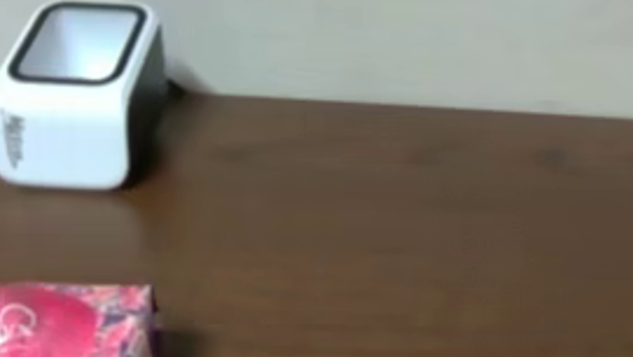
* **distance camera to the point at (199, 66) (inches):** 24.4
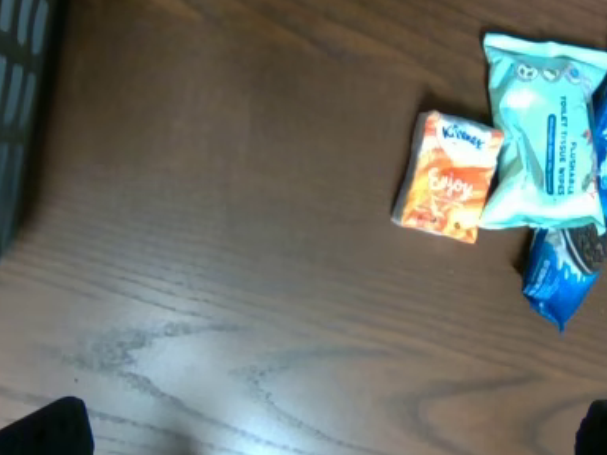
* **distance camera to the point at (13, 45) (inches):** 9.0
